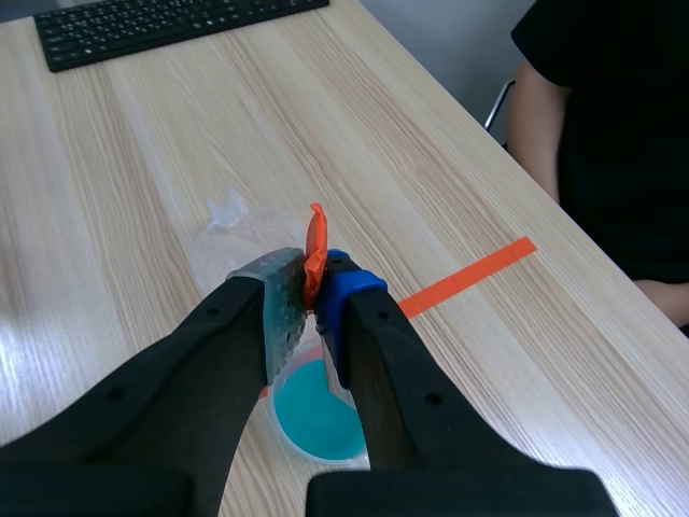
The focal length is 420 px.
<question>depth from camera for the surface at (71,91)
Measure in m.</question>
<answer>0.548m</answer>
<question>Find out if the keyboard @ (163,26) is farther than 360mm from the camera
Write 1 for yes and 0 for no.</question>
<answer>1</answer>
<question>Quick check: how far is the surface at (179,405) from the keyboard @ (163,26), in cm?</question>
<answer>68.9cm</answer>
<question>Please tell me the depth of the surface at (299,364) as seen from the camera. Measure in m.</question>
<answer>0.380m</answer>
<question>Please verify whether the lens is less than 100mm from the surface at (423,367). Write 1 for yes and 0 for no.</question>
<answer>1</answer>
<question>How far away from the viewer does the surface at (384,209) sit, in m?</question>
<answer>0.482m</answer>
